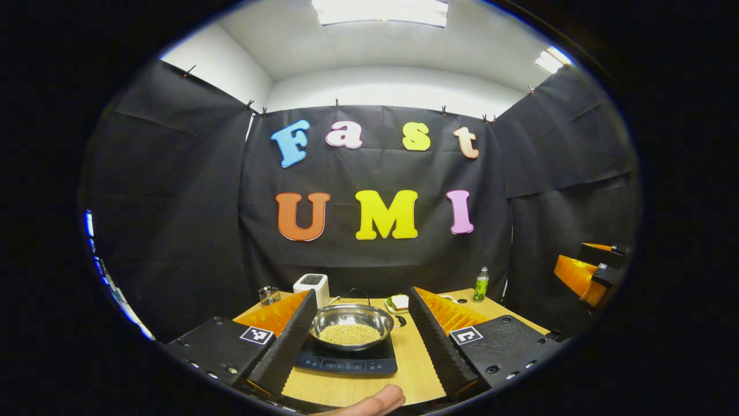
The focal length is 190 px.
[request] Ranking point [451, 304] and point [493, 255] by distance from the camera, which comes out farther?
[reply] Point [493, 255]
[request] How far does the camera sit from point [264, 224]? Round it.
[reply] Roughly 36 inches
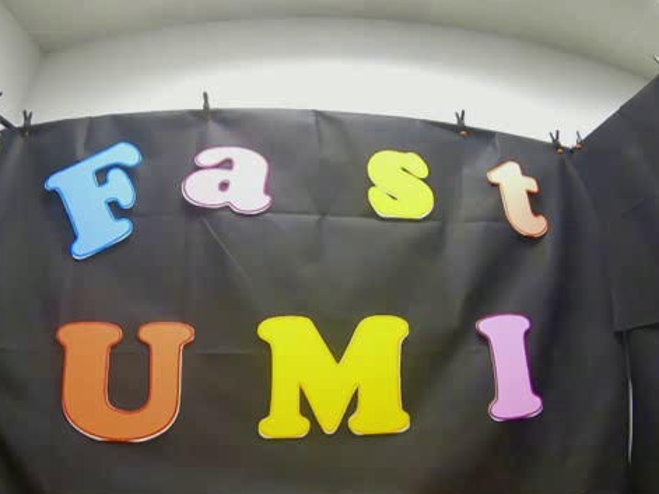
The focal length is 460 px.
[request] How far does the camera sit from point [32, 220]? Round it.
[reply] Roughly 36 inches
